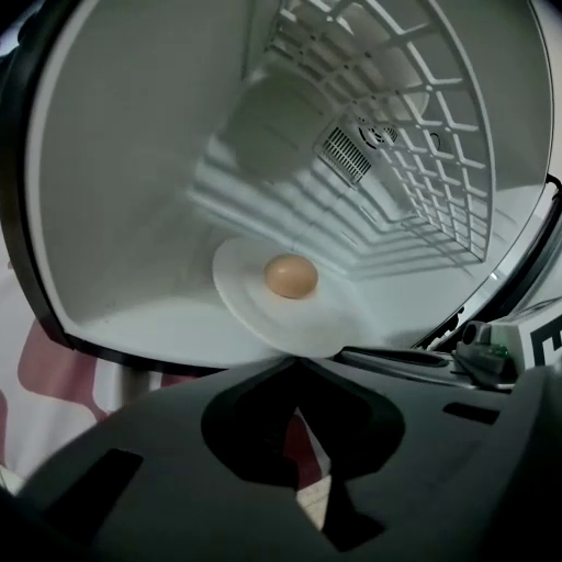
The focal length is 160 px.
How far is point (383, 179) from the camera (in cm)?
24.6
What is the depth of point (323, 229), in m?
0.285
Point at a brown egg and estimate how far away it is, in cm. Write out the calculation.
Location: (291, 276)
Edges: (263, 276), (317, 276)
Span in the image = 317 - 263 = 54 px
Actual span ≈ 4.8 cm
Depth = focal length · actual span / span in the image = 160 · 4.8 / 54 = 14.2 cm
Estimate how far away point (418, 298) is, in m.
0.244
